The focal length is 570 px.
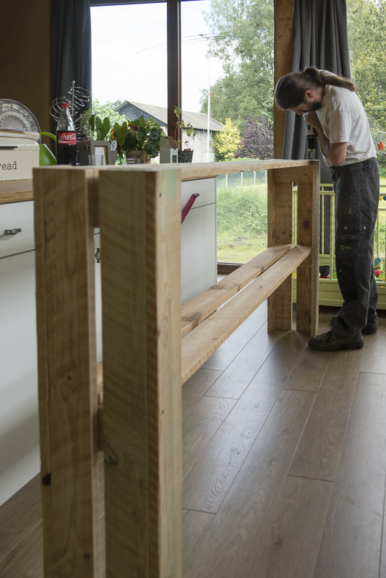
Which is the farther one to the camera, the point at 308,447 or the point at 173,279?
the point at 308,447

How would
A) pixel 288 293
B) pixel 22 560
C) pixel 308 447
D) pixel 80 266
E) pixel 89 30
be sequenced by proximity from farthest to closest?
1. pixel 89 30
2. pixel 288 293
3. pixel 308 447
4. pixel 22 560
5. pixel 80 266

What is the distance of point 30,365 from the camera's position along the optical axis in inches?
66.6

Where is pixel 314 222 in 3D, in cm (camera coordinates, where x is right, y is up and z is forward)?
(65, 36, 308)

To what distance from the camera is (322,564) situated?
54.4 inches

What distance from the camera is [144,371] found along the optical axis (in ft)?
3.53

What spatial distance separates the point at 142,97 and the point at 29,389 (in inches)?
150

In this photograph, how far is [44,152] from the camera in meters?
2.21

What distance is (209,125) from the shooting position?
494 centimetres

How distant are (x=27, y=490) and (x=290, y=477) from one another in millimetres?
795

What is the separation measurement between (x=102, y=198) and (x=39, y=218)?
13cm

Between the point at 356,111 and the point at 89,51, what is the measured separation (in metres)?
2.82

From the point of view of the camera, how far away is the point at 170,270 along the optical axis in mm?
1094

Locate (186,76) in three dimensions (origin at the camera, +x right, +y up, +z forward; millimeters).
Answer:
(-58, 1801, 4855)

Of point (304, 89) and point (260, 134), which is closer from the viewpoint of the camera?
point (304, 89)

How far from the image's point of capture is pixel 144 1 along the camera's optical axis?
188 inches

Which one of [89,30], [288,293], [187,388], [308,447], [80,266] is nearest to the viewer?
[80,266]

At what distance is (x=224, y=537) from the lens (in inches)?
58.6

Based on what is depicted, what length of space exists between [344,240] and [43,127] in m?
3.20

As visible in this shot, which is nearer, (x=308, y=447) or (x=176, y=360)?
(x=176, y=360)

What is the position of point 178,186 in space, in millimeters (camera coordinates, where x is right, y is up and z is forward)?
(-27, 197, 1096)

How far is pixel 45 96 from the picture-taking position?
4.92m

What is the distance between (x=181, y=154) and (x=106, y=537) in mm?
2101
